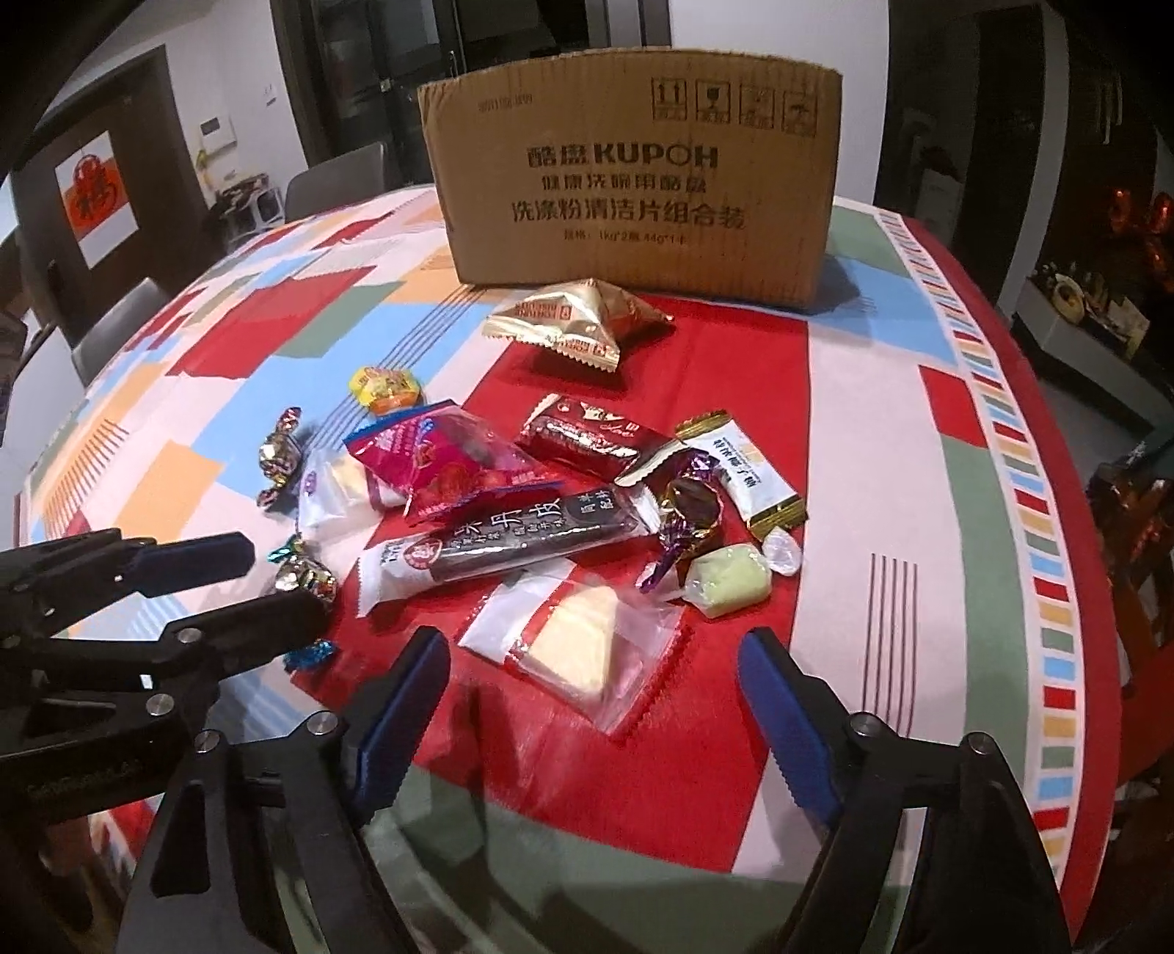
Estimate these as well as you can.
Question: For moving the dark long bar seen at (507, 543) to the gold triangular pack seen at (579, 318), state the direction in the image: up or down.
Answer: up

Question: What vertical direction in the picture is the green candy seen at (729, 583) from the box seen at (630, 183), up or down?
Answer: down

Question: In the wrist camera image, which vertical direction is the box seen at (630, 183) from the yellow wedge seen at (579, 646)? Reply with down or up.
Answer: up

